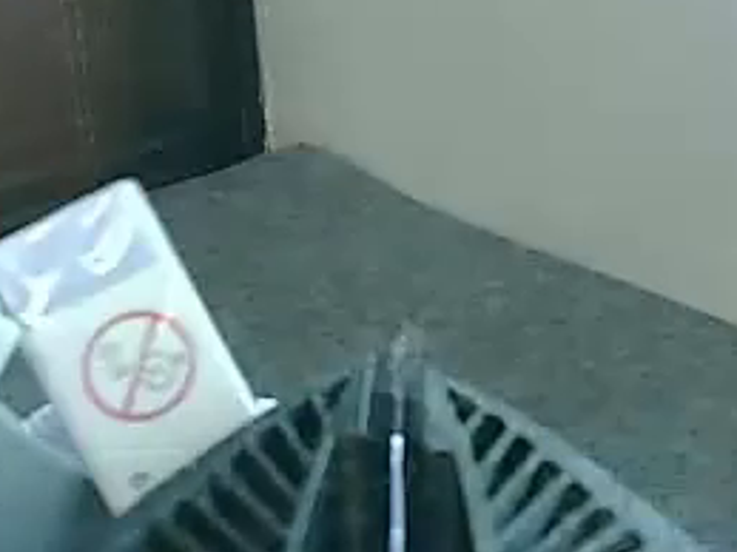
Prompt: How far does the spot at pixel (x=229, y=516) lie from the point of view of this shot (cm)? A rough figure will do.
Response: Along the camera's viewing axis, the spot at pixel (x=229, y=516) is 11 centimetres out.

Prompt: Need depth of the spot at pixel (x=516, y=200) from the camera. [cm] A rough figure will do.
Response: Along the camera's viewing axis, the spot at pixel (x=516, y=200) is 62 centimetres out.

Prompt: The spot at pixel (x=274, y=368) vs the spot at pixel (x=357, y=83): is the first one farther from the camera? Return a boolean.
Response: false

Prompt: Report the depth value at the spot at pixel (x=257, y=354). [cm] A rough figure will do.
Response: The depth at the spot at pixel (x=257, y=354) is 49 centimetres.

